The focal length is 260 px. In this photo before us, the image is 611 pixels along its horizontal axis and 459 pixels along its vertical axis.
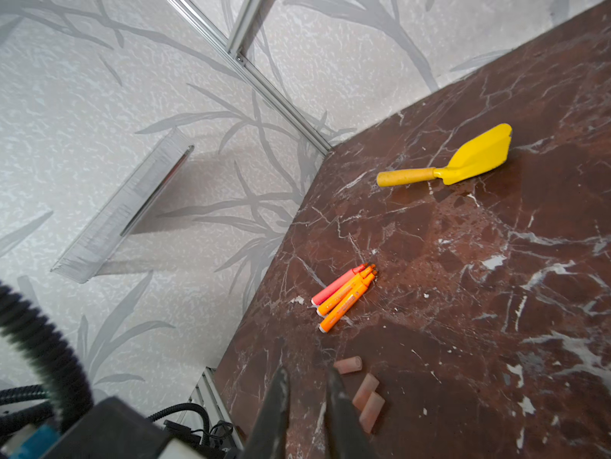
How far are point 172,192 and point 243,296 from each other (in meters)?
0.330

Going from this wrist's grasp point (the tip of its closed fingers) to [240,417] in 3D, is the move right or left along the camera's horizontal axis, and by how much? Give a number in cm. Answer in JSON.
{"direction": "left", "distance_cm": 11.7}

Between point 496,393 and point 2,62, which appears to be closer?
point 496,393

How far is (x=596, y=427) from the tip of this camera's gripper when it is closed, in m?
0.220

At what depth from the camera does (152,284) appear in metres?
0.637

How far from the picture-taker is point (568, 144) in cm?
28.1

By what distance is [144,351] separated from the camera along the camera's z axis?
62.2cm

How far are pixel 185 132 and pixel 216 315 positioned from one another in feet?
1.545

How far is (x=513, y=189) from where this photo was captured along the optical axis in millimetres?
302

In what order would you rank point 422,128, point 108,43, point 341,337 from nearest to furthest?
1. point 341,337
2. point 422,128
3. point 108,43

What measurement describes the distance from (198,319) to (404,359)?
1.865ft

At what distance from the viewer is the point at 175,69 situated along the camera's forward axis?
2.246 ft

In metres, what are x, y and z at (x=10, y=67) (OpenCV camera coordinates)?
(-0.604, -0.311, 0.525)

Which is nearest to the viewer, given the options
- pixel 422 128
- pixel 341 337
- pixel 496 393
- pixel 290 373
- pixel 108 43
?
pixel 496 393

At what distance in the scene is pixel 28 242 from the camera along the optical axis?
527 mm

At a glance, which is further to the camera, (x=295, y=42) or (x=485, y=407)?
(x=295, y=42)

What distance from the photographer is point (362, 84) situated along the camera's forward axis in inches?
25.73

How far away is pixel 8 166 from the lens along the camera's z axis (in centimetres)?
51.7

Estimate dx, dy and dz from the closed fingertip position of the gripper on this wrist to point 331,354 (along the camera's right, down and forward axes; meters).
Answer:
(0.039, 0.121, 0.285)

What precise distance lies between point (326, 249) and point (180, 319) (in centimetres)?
42.6

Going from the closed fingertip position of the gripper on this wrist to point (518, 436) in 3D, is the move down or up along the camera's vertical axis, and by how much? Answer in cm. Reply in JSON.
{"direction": "down", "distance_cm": 9.4}

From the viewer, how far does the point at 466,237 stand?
1.032 feet

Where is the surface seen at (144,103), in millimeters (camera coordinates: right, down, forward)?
(-404, -295, 646)

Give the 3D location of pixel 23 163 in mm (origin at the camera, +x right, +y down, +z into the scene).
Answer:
(-583, -128, 528)

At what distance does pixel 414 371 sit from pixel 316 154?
0.739 m

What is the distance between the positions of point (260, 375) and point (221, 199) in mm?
446
